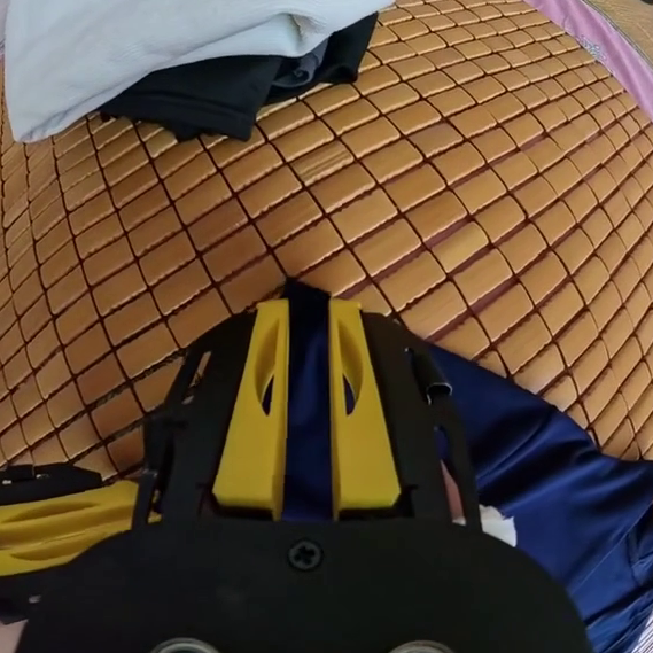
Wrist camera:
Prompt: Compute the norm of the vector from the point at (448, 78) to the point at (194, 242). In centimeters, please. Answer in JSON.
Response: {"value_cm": 21.6}

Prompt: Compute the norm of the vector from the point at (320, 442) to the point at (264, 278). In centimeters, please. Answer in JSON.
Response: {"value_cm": 9.1}

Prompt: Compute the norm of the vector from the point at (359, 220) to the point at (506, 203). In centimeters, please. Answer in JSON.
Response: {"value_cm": 9.5}

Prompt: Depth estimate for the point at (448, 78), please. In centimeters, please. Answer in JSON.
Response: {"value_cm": 18.5}

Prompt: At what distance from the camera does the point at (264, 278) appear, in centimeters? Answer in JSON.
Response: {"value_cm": 16.8}

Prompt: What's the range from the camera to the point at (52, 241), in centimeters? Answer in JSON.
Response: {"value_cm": 17.2}

